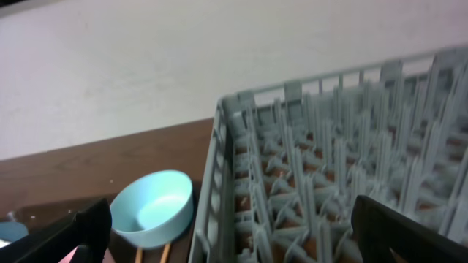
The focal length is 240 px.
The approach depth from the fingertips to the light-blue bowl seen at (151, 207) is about 216 mm.
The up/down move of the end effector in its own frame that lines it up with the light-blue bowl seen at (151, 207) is 194 mm down.
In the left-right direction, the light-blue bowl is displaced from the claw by 128 mm left.
